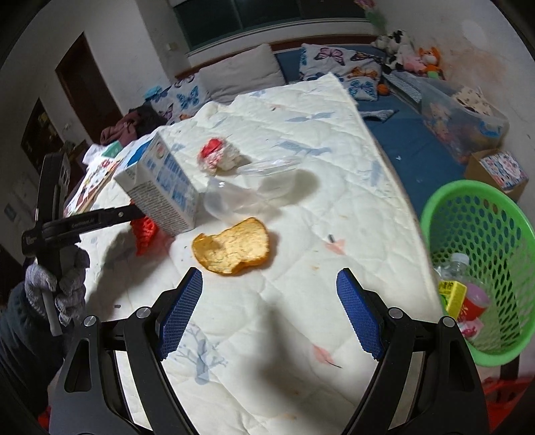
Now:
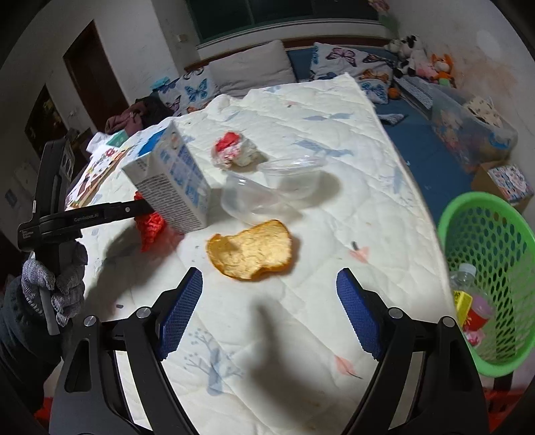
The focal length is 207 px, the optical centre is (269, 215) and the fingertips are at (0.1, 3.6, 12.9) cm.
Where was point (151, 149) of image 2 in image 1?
[138, 159]
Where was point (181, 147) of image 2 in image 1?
[167, 155]
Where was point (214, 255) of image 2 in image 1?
[199, 253]
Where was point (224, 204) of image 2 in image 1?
[207, 206]
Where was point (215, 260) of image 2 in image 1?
[200, 257]
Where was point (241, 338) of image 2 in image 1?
[225, 329]
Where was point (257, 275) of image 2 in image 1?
[237, 270]
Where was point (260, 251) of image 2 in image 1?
[242, 248]
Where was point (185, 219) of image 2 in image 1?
[174, 222]
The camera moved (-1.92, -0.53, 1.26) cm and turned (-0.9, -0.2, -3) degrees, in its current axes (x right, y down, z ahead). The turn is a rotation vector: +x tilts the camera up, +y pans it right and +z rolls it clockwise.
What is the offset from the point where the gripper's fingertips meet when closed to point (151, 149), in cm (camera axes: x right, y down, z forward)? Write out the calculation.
In image 1: (138, 159)
Lens distortion: too large to triangulate
Estimated depth ≈ 14.1 cm
Right of the camera ≈ -9.5 cm
Down from the camera ≈ -5.3 cm
From the fingertips = (right, down, depth) - fingertips = (-9.5, -5.3, 14.1) - (0.1, 3.6, 12.9) = (-9.6, -8.9, 1.2) cm
Is that point where the fingertips would close? no
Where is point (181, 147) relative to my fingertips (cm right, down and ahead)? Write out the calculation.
In image 1: (167, 155)
Lens distortion: too large to triangulate
Estimated depth ≈ 18.9 cm
Right of the camera ≈ -8.9 cm
Down from the camera ≈ -7.0 cm
From the fingertips = (right, down, depth) - fingertips = (-8.9, -7.0, 18.9) - (0.1, 3.6, 12.9) = (-9.0, -10.6, 6.0) cm
Is that point where the fingertips would close? no
